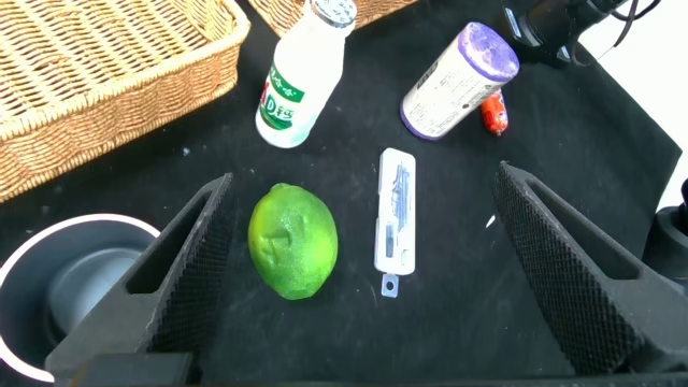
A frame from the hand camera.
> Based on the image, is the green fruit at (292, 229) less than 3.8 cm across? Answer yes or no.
no
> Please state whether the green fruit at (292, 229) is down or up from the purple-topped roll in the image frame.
down
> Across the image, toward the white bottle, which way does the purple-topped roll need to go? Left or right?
left
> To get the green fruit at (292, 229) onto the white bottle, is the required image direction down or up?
up
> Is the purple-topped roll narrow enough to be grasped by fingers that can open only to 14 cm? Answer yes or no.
yes
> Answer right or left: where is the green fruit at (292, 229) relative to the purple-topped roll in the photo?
left
